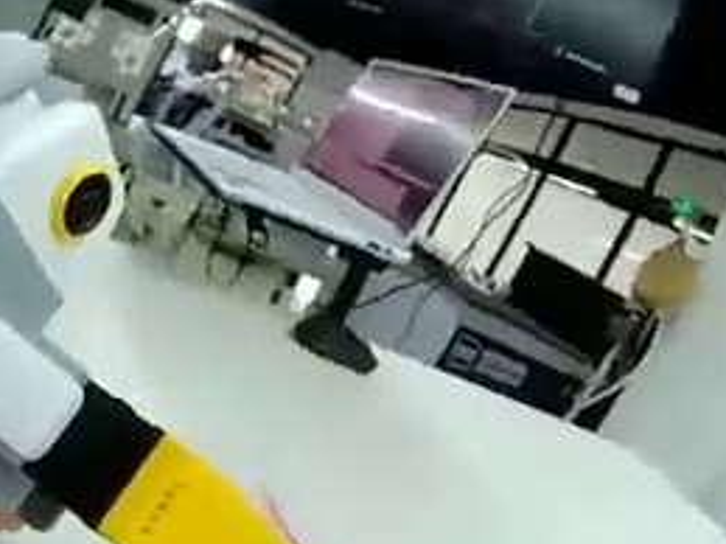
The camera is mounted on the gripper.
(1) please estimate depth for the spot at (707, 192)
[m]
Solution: ~3.46 meters.
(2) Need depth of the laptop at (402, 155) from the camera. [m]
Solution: ~0.77 meters.
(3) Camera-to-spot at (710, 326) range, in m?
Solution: ~2.50 meters.
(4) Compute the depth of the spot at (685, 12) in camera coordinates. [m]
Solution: ~0.57 meters.
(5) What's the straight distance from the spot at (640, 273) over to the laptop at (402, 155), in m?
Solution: ~2.21 meters.
